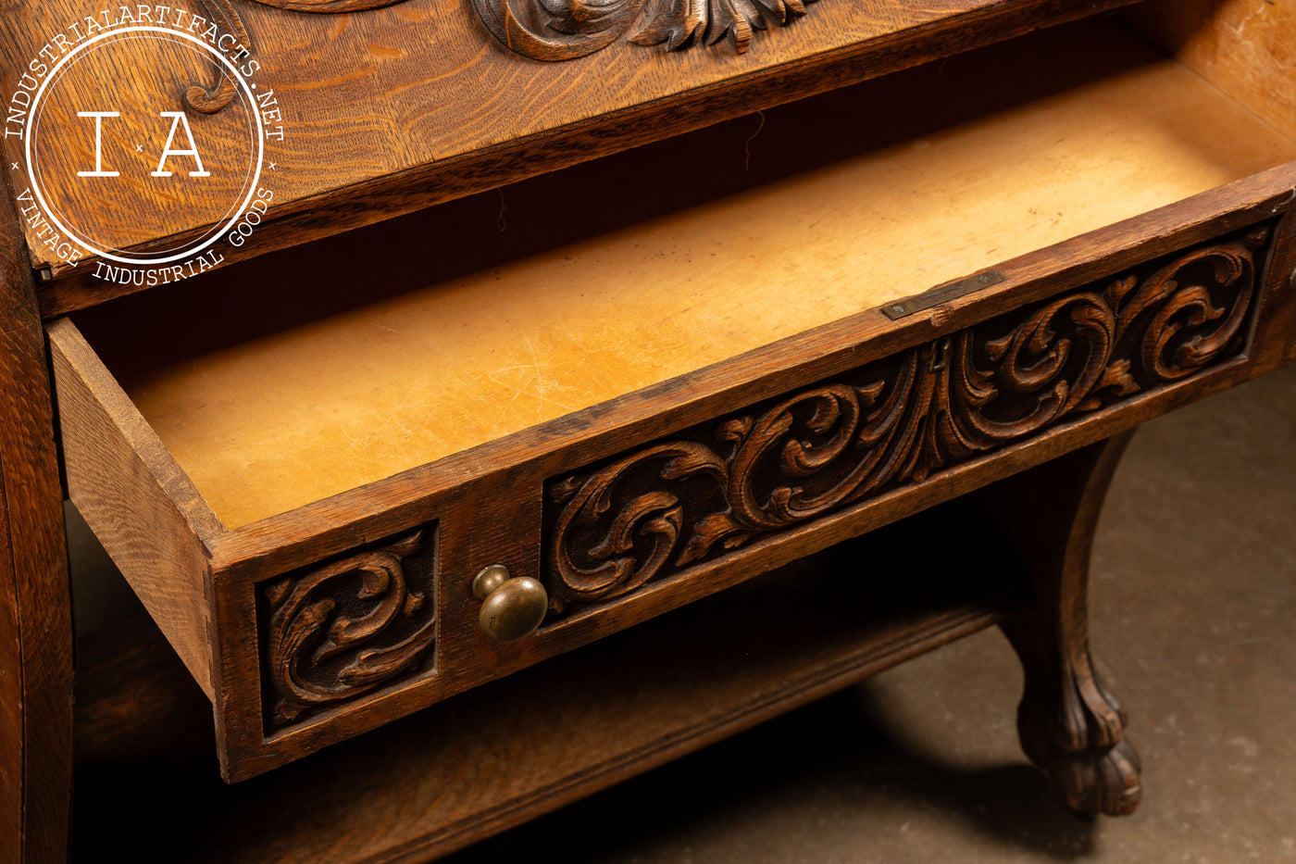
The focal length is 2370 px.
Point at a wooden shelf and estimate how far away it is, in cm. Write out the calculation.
Pixel: (521, 711)
Edges: (81, 815), (1020, 594)
Span in pixels = √((1020 - 81)² + (815 - 594)²) = 965 px
Actual span ≈ 66.8 cm
Distance = focal length · actual span / span in pixels = 2370 · 66.8 / 965 = 164.1 cm
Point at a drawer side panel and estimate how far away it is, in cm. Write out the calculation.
Pixel: (133, 498)
Edges: (54, 322), (211, 698)
Span in pixels = √((211 - 54)² + (698 - 322)²) = 407 px
Actual span ≈ 20.6 cm
Distance = focal length · actual span / span in pixels = 2370 · 20.6 / 407 = 120.0 cm
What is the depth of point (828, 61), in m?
1.380
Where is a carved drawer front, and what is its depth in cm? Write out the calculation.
Pixel: (639, 481)
Edges: (158, 617), (1265, 307)
Span in pixels = √((1265 - 158)² + (617 - 307)²) = 1150 px
Actual span ≈ 61.7 cm
Distance = focal length · actual span / span in pixels = 2370 · 61.7 / 1150 = 127.2 cm
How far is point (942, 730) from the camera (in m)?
1.940
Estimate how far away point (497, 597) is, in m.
1.231
